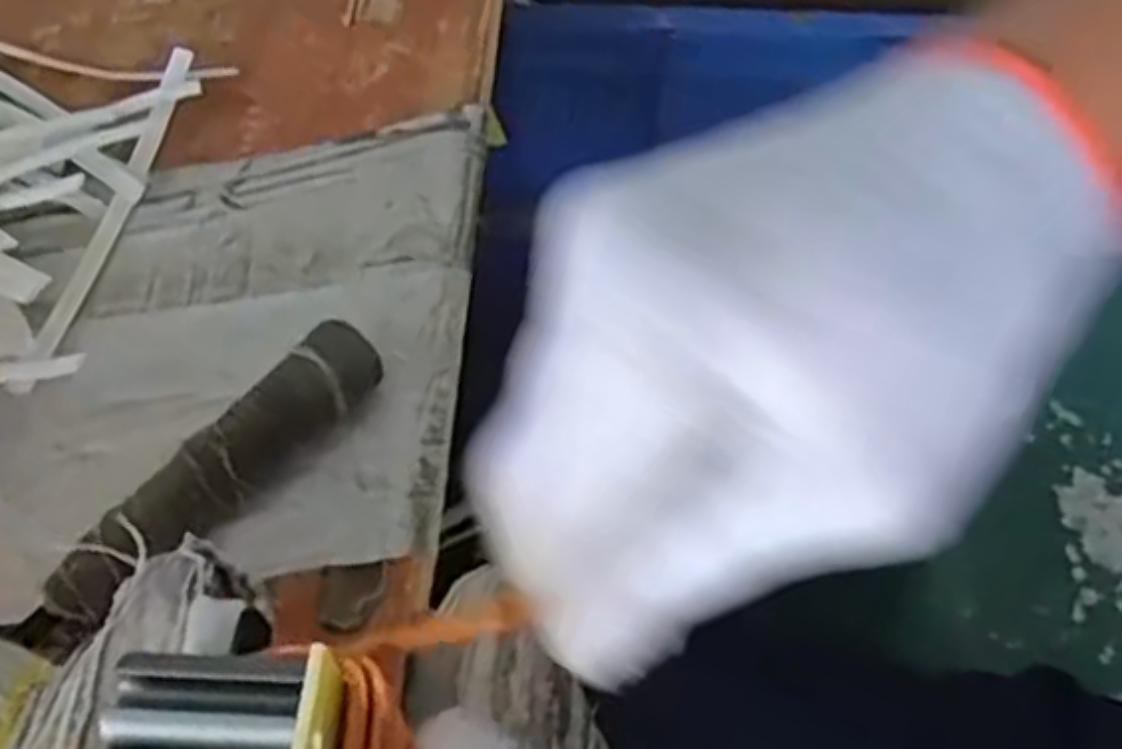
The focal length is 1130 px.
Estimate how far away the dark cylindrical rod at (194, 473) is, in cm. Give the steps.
Opposite edges: (51, 615), (368, 339)
Physical size ≈ 14.1 cm
Size in the image = √((368 − 51)² + (615 − 339)²) = 420 px
Depth = focal length × physical size ÷ size in the image = 1130 × 14.1 ÷ 420 = 37.9 cm
